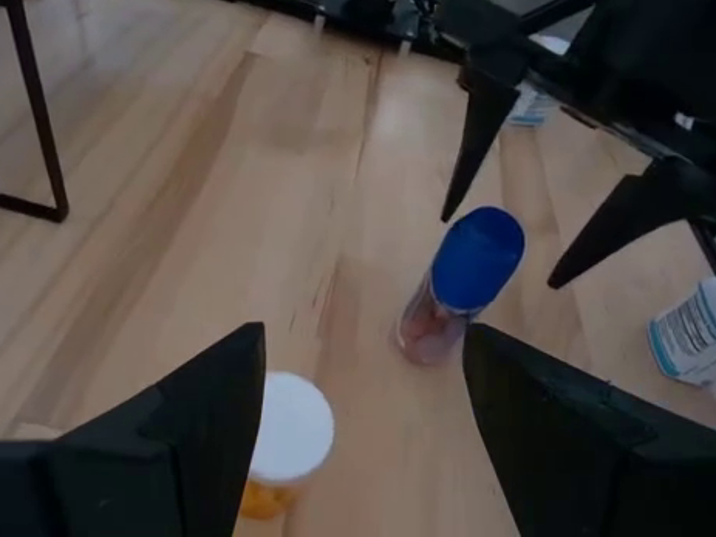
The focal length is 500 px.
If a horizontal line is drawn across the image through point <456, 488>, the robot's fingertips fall above it.
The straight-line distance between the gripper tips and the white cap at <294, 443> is 10 cm.
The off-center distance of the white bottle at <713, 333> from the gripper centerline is 24 cm right.
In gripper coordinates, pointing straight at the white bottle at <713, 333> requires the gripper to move down.
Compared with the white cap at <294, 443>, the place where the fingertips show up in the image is higher.
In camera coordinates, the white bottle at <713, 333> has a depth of 32 cm.
